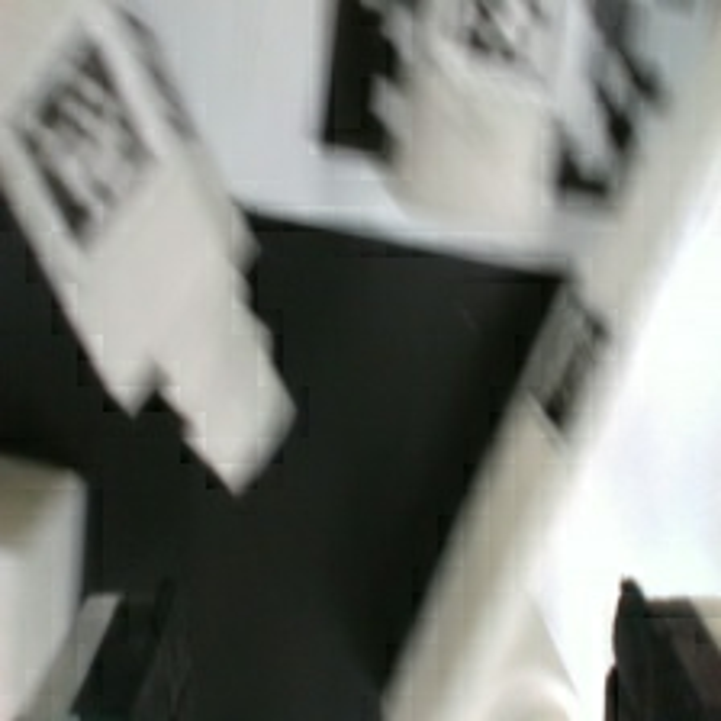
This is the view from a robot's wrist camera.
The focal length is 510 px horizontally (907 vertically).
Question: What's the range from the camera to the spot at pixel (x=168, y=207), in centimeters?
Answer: Roughly 11.0 cm.

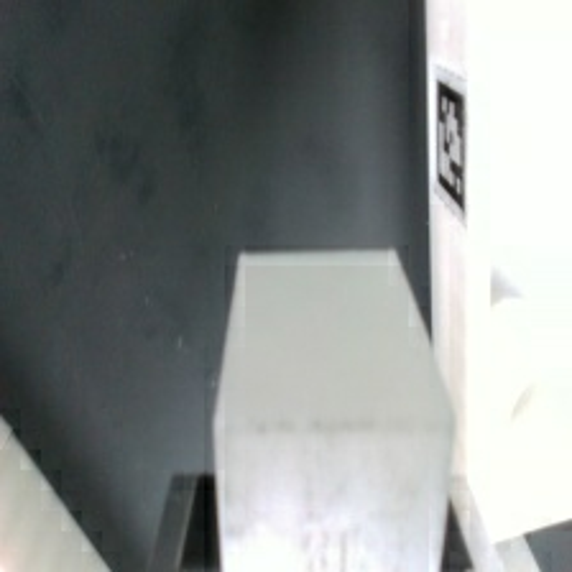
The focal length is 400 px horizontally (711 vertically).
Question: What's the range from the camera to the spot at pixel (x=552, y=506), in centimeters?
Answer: Roughly 14.4 cm.

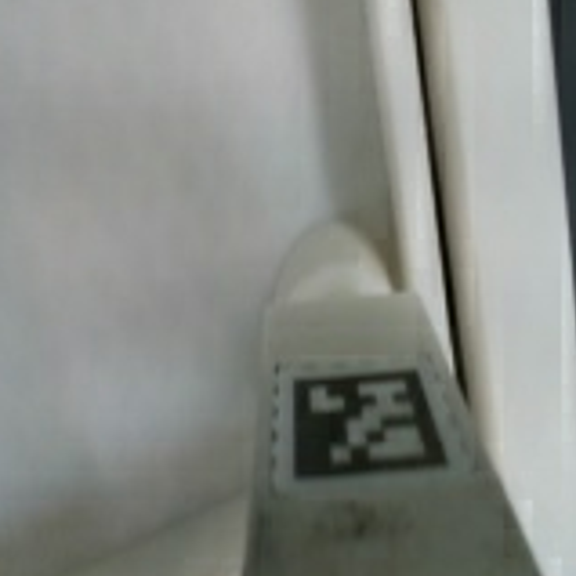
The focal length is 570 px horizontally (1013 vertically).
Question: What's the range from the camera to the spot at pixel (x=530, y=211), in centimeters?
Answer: Roughly 11.9 cm.

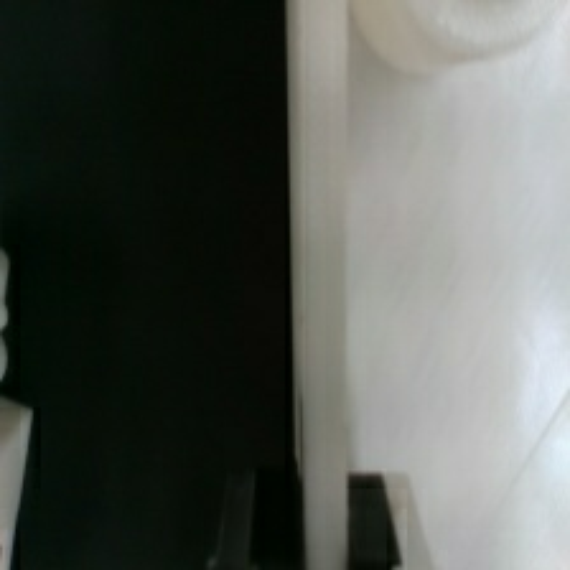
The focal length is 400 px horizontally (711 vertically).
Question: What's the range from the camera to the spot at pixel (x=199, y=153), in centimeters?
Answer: Roughly 11.3 cm.

